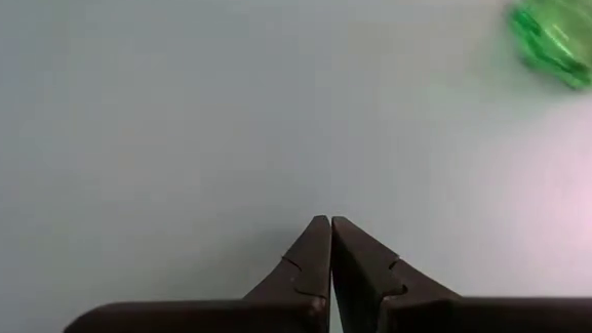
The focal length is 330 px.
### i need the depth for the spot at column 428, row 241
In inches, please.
5.0 inches

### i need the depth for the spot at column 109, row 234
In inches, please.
4.4 inches

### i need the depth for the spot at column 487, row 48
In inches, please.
6.8 inches

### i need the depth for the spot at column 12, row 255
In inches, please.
4.1 inches

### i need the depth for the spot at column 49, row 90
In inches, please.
5.0 inches

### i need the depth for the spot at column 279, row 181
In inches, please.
5.0 inches

